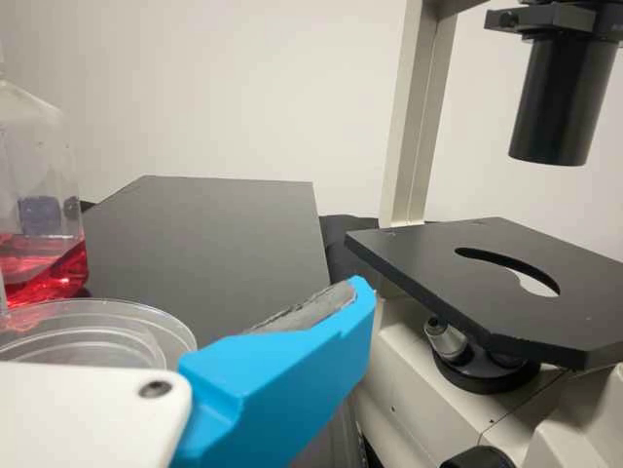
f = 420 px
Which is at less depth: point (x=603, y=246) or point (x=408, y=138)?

Point (x=408, y=138).

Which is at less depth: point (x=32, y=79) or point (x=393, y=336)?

Point (x=393, y=336).

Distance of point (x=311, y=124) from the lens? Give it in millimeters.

1137 millimetres.

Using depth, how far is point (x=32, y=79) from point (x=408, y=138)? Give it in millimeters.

1160 millimetres.

